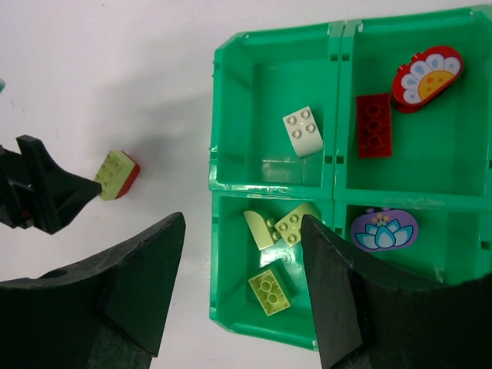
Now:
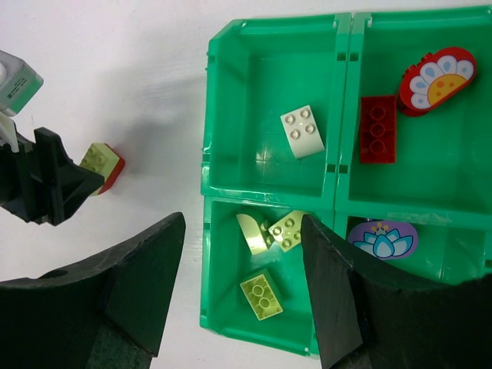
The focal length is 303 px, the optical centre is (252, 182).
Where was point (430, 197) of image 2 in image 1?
[428, 189]
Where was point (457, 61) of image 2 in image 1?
[444, 58]
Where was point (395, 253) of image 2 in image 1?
[396, 243]
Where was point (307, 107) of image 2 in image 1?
[307, 108]
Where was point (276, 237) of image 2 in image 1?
[282, 232]
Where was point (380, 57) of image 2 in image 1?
[373, 60]
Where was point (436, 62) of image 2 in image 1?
[424, 60]
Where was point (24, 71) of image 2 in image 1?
moved
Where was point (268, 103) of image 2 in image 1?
[271, 107]
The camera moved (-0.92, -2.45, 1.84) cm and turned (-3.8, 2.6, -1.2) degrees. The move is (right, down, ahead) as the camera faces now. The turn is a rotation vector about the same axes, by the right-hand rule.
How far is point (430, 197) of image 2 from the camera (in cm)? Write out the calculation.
Same point in image 1: (428, 189)
Lens distortion: small
Without the rotation = (428, 189) rotated by (3.8, -2.6, 1.2) degrees = (410, 172)
Shift in y = 172 − 197 = -25 px
Pixels from centre = 172 − 182 = -10 px
Depth = (focal length × move down − pixels from centre × move ahead) / shift = (303 × (-2.45) − (-10) × 1.84) / (-25) = (-742.35 − (-18.4)) / (-25) = -723.95 / (-25) = 29.0 cm
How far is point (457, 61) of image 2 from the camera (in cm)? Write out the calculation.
Same point in image 1: (444, 58)
Lens distortion: small
Without the rotation = (444, 58) rotated by (3.8, -2.6, 1.2) degrees = (433, 42)
Shift in x = 433 − 457 = -24 px
Pixels from centre = 433 − 252 = 181 px
Depth = (focal length × move right − pixels from centre × move ahead) / shift = (303 × (-0.92) − 181 × 1.84) / (-24) = (-278.76 − 333.04) / (-24) = -611.8 / (-24) = 25.5 cm
